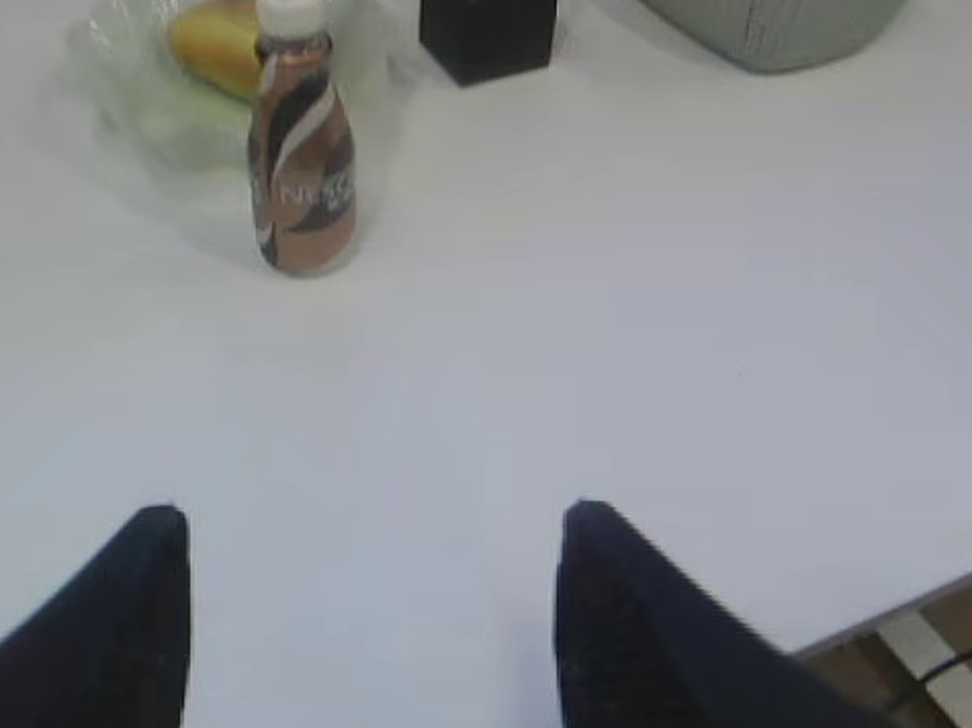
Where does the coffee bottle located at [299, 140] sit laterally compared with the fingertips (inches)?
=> left 1.3 inches
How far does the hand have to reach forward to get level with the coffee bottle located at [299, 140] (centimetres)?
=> 39.6 centimetres
